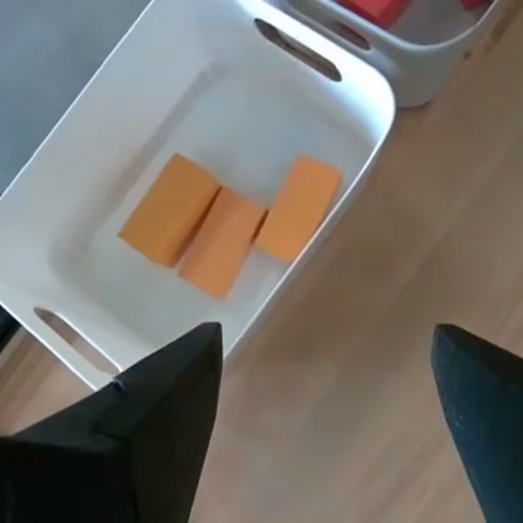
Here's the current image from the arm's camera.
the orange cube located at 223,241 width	3.2 cm
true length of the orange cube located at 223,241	6.0 cm
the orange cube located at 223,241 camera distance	28.0 cm
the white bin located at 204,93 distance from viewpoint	30.5 cm
